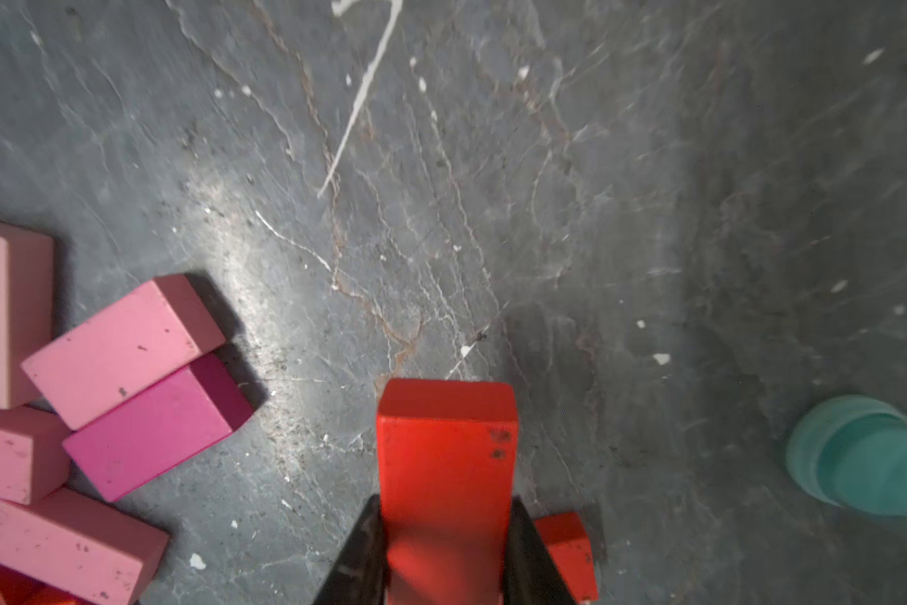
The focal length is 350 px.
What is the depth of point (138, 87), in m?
0.119
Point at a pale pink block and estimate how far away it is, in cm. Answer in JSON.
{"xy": [67, 541], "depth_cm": 14.1}
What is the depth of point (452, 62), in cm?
11.8
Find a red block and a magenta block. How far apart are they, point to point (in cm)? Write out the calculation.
Red block: at (446, 426), depth ≈ 7.2 cm
Magenta block: at (192, 408), depth ≈ 12.9 cm
Difference across the image ≈ 9.5 cm
Depth difference = 12.9 - 7.2 = 5.7 cm
Distance = sqrt(difference across the image^2 + depth difference^2) = sqrt(9.5^2 + 5.7^2) = 11.1 cm
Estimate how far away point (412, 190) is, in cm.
12.7
